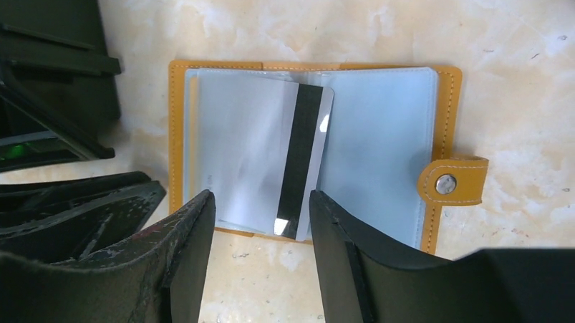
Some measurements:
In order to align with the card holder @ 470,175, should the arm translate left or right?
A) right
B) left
A
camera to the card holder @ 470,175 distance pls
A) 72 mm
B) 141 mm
B
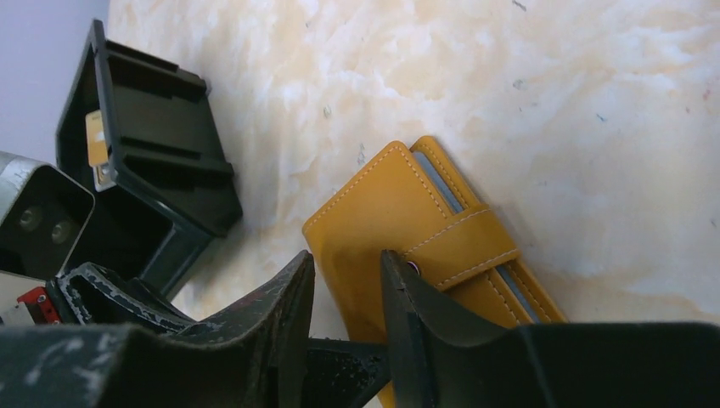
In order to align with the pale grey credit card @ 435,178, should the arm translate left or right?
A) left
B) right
B
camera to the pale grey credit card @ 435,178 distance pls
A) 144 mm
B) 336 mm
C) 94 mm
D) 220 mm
A
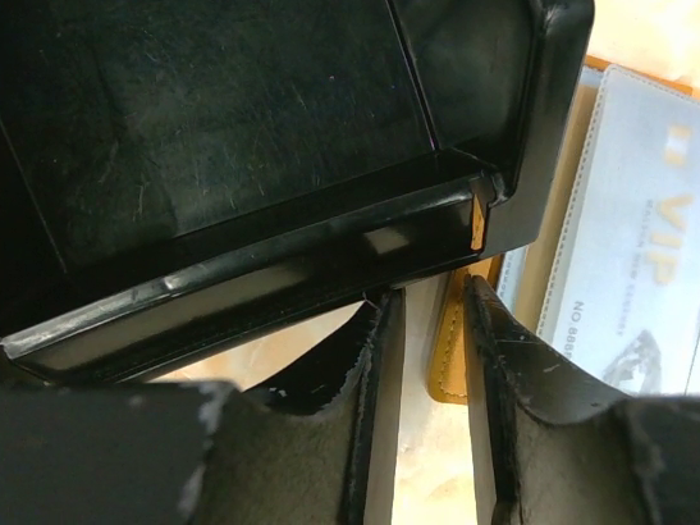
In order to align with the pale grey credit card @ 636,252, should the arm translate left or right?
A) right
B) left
A
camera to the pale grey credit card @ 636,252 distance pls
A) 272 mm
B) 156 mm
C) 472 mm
B
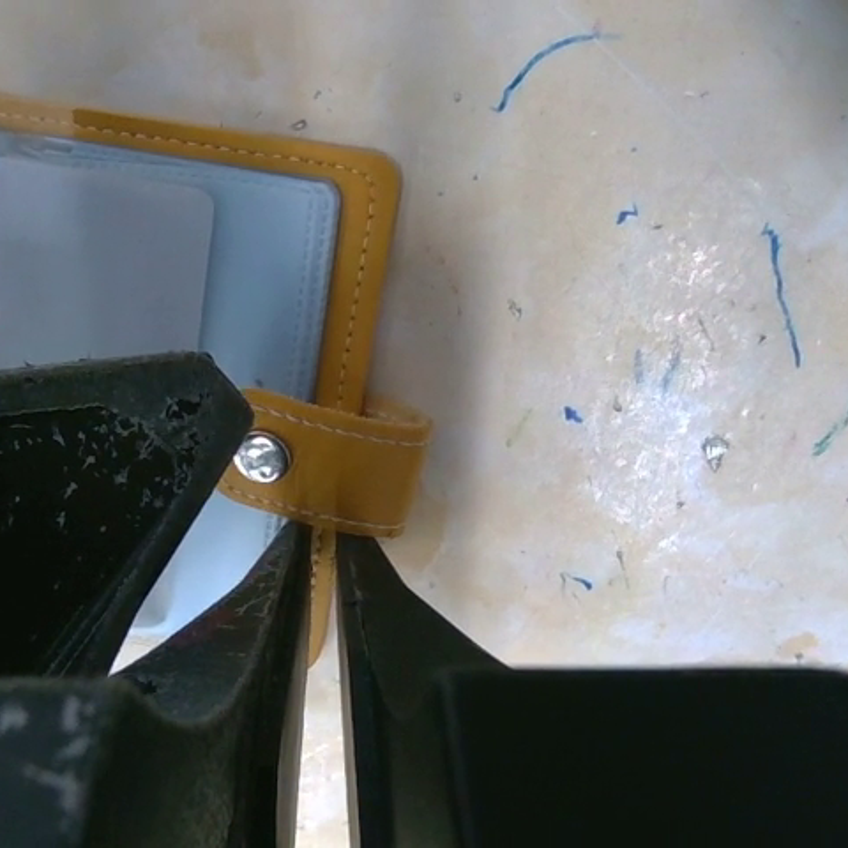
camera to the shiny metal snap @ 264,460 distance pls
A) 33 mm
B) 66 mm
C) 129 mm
C
